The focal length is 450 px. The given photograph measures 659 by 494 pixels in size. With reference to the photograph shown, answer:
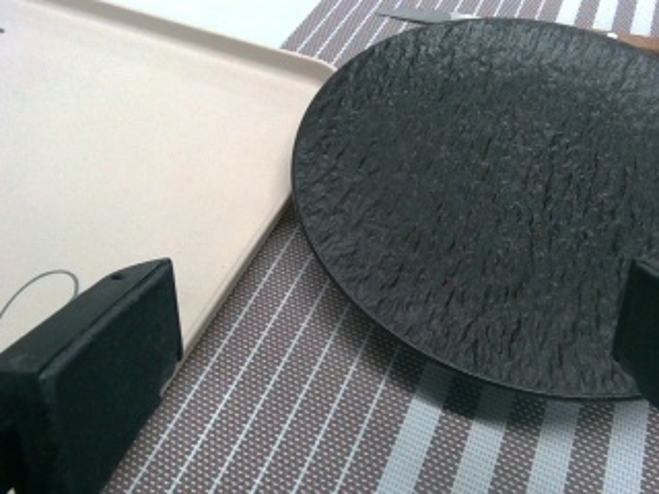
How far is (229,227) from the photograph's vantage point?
0.690 ft

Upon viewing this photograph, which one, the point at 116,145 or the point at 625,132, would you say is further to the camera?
the point at 116,145

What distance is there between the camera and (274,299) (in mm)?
191

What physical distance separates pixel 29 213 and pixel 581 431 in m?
0.257

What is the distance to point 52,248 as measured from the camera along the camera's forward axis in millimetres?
210

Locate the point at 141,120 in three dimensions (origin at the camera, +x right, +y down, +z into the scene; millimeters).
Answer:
(-103, -70, 251)

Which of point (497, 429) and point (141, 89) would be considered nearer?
point (497, 429)

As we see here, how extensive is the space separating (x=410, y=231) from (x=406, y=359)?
0.052 m

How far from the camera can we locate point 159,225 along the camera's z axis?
214 millimetres

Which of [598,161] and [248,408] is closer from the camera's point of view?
[248,408]

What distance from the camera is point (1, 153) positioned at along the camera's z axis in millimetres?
244

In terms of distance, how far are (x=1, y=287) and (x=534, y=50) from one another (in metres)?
0.287

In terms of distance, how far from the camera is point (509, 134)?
0.716 feet

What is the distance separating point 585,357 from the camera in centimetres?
14.9

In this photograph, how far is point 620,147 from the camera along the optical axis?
0.678ft

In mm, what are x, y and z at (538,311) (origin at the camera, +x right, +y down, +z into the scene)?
(79, 24, 164)

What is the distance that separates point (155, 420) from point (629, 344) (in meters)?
0.155
